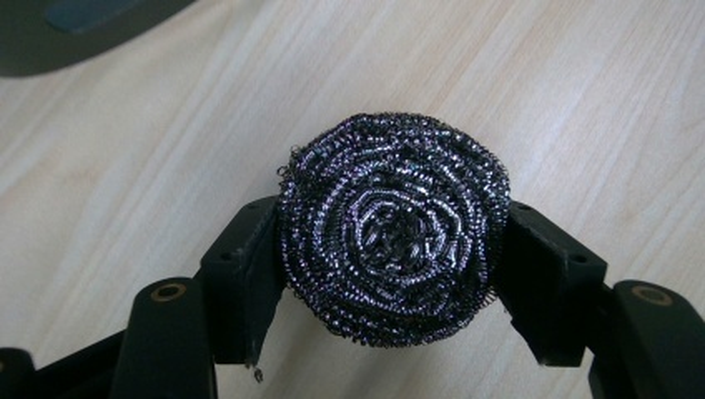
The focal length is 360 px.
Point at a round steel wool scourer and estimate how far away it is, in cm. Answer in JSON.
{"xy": [394, 195], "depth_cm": 7.3}
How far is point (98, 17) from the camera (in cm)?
11.7
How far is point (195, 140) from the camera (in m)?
0.130
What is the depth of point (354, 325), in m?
0.076
